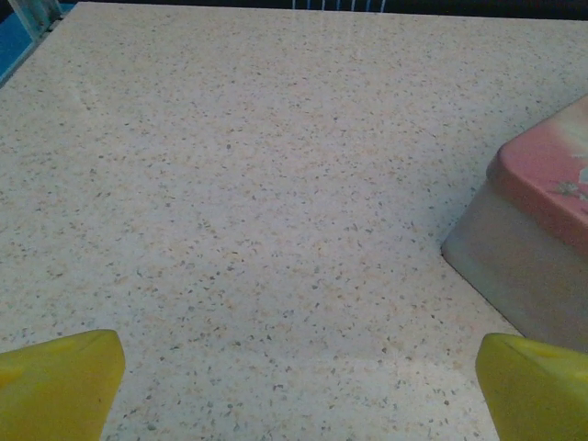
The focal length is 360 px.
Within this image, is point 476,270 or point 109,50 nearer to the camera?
point 476,270

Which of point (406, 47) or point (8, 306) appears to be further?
point (406, 47)

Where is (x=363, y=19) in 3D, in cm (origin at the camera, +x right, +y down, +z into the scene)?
(8.3, -23.8, 42.2)

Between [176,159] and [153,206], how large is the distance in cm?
4.8

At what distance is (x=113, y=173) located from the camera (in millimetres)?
271

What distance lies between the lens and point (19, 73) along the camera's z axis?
13.81 inches

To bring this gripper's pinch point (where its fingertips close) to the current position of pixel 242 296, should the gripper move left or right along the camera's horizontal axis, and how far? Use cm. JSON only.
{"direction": "left", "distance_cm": 3.2}

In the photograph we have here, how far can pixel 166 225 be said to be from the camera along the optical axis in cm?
24.2

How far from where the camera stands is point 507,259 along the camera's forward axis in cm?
18.3

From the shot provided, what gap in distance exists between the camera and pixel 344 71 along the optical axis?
0.355 m

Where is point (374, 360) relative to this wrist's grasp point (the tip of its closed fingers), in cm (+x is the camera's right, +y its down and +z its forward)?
(4.2, 4.1, 9.9)

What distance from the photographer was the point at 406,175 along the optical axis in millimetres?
272

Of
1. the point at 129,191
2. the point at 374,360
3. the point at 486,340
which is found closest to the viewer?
the point at 486,340

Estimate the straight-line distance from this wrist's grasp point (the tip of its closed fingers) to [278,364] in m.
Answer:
0.106

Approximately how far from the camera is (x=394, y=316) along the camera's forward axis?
206 millimetres

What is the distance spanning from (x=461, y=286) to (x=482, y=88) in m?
0.222

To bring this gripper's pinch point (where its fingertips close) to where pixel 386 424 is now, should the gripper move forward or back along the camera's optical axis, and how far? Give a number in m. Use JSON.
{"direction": "forward", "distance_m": 0.081}

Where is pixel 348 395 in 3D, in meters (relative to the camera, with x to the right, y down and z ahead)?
(0.028, 0.090, 0.181)

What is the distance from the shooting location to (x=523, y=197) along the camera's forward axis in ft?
0.523

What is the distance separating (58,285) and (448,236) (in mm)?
242

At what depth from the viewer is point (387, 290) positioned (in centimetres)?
21.6

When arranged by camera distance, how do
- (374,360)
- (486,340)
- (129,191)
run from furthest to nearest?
(129,191) → (374,360) → (486,340)

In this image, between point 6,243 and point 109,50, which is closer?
point 6,243

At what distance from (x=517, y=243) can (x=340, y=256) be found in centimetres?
9.8

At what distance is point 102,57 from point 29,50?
0.300 ft

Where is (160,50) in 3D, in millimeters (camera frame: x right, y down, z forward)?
(-142, -179, 376)

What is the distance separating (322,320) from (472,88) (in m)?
0.276
